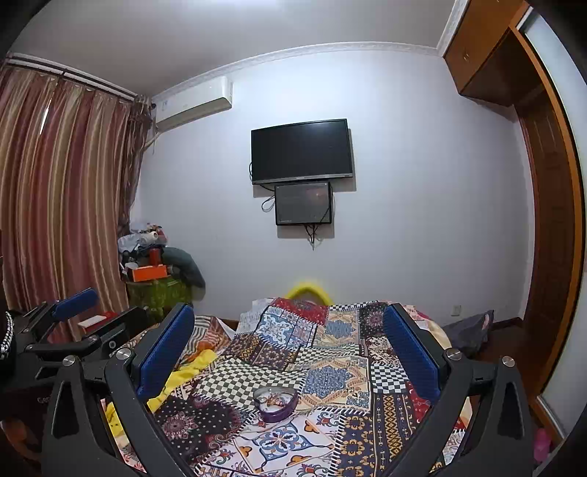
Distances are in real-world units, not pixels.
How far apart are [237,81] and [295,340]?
6.831 feet

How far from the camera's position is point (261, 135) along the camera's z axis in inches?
62.13

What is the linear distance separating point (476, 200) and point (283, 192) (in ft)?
4.949

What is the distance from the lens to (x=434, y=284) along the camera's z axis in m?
1.414

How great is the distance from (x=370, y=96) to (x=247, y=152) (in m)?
1.085

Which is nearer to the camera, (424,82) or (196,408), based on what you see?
(196,408)

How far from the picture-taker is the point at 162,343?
0.269ft

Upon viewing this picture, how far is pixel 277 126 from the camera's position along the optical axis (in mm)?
1543

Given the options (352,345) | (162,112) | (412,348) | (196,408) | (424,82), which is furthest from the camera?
(162,112)

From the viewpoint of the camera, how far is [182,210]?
188.4 cm

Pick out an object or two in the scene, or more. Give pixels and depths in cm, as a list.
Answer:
- yellow cloth [191, 371]: 57.7 cm

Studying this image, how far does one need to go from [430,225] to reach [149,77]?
282.3 centimetres

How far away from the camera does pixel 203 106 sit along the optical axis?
5.407 feet

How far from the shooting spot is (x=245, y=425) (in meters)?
0.348

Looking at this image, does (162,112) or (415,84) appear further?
(162,112)

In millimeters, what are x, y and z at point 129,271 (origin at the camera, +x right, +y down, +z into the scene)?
(-1236, 229, 1473)

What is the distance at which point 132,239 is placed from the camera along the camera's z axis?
5.647 ft

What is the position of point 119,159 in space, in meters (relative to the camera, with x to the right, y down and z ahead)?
(-1.611, -0.808, 1.655)
